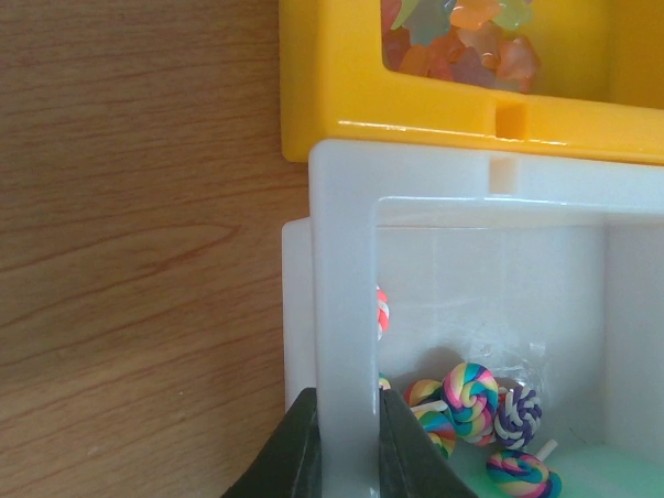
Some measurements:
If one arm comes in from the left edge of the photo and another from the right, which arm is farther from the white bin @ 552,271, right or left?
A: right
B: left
B
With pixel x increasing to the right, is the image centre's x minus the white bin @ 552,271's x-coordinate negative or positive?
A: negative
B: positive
A
